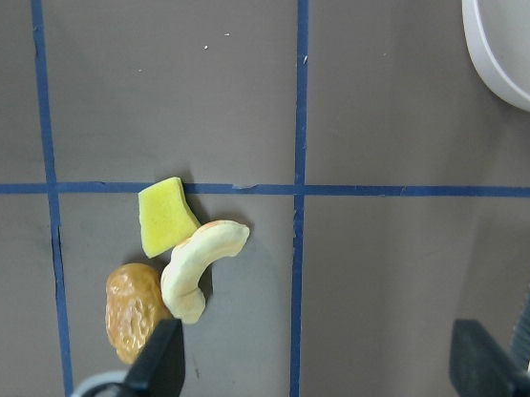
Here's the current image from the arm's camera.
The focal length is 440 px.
the slice at [168, 221] real width:
4.9 centimeters.
3D distance between the slice at [168, 221] and the white dustpan at [524, 43]:
37.2 centimeters.
